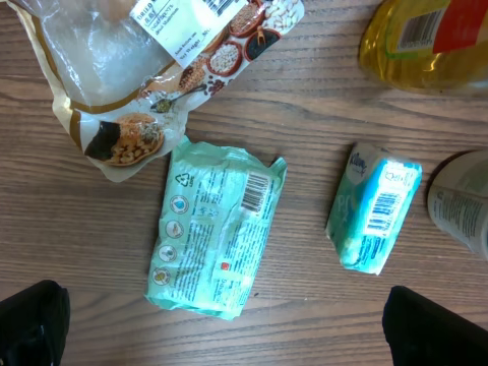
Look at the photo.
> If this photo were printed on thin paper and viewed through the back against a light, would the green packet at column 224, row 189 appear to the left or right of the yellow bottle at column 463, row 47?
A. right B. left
A
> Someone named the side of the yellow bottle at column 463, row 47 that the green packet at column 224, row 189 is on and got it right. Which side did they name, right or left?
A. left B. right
A
